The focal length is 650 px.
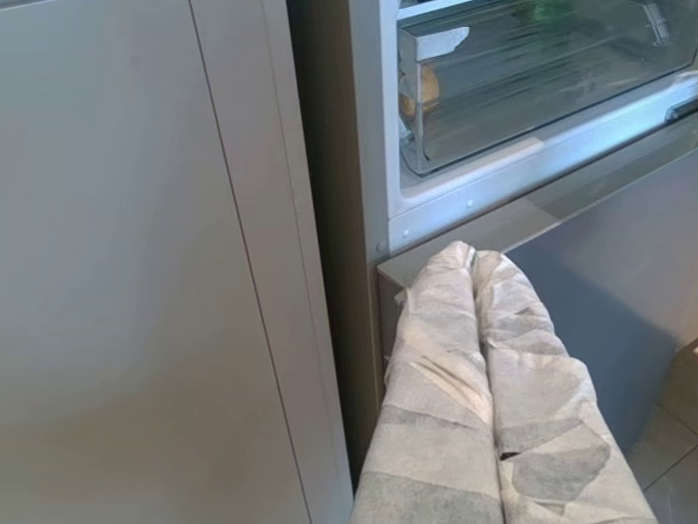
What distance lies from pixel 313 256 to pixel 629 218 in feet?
1.279

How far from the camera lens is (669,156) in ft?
2.469

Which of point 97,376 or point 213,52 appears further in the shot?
point 97,376

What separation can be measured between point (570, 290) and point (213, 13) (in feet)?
1.642

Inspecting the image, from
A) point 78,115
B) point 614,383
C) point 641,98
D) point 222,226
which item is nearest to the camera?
point 78,115

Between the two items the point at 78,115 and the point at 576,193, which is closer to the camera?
the point at 78,115

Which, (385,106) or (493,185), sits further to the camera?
(493,185)

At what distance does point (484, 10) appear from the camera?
1.924 ft

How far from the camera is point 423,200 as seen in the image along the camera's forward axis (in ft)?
2.093

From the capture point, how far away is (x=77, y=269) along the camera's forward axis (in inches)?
19.52

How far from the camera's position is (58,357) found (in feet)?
1.722

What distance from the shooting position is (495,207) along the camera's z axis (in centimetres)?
69.8

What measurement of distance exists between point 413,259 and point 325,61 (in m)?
0.199

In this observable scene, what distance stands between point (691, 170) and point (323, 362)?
510 millimetres

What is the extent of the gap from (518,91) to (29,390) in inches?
20.40

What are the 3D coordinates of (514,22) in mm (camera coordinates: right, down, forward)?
(154, -223, 615)

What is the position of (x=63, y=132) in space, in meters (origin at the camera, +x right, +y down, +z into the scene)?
(-0.181, -0.081, 0.444)

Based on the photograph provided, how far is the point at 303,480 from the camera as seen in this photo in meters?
0.811

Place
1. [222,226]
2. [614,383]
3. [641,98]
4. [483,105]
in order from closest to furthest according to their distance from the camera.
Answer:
[222,226] < [483,105] < [641,98] < [614,383]

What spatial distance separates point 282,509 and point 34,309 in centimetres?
45.0

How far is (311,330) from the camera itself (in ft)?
2.206

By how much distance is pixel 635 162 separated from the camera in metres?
0.750

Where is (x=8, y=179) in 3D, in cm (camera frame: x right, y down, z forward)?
(-21.4, -5.1, 44.0)
